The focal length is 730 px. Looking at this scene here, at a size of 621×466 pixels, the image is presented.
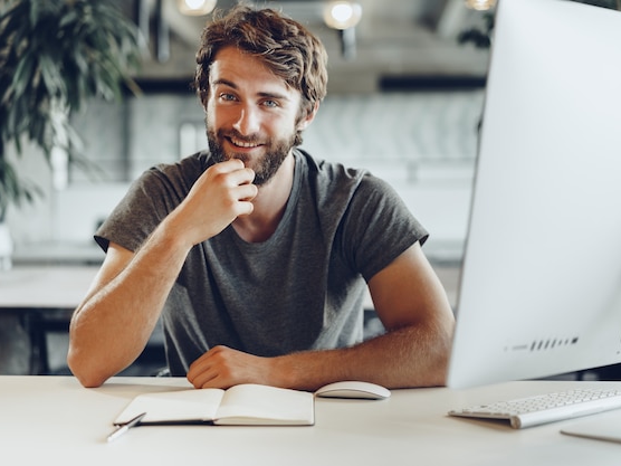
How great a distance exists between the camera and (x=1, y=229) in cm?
502

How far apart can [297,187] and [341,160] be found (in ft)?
24.0

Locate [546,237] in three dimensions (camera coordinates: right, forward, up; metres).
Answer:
(0.25, 0.77, 0.00)

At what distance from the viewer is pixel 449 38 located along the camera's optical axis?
8393mm

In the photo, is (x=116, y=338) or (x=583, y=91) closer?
(x=583, y=91)

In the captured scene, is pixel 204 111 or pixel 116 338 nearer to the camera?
pixel 116 338

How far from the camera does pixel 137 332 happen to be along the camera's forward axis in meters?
1.30

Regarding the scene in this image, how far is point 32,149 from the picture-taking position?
5.84 meters

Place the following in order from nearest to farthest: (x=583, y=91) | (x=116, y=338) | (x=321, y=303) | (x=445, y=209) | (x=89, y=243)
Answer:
(x=583, y=91) → (x=116, y=338) → (x=321, y=303) → (x=89, y=243) → (x=445, y=209)

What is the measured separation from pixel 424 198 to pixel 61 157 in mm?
4010

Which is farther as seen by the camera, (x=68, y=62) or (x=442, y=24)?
(x=442, y=24)

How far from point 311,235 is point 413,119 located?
749 cm

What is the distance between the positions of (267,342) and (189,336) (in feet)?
0.57

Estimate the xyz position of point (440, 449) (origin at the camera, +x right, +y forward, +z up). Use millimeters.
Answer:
(158, 889, -263)

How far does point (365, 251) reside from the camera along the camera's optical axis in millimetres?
1481

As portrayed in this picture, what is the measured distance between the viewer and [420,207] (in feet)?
27.6

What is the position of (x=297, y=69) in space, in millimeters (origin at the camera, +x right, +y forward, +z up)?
(-28, 1578, 352)

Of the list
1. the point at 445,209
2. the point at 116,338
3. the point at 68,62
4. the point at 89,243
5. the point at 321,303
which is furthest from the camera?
the point at 445,209

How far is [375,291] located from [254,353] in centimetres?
29

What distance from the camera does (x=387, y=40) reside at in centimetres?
853

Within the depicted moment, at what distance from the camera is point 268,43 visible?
1.53m

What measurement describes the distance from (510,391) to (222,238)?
2.21ft

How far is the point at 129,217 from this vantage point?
1477 mm
